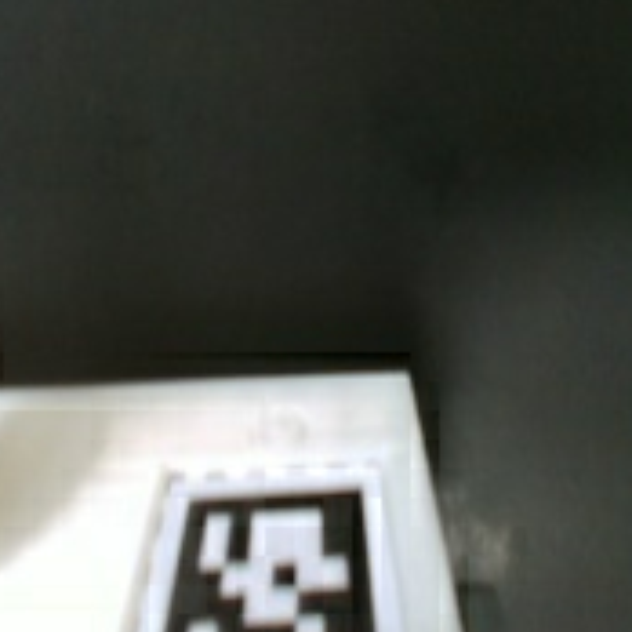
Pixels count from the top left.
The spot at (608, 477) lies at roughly 10 cm from the camera.
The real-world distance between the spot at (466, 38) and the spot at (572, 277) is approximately 3 cm.
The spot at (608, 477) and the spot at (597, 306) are 2 cm apart.
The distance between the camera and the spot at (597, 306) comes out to 9 cm.
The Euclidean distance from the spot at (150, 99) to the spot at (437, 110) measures 4 cm.
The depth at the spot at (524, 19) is 8 cm.
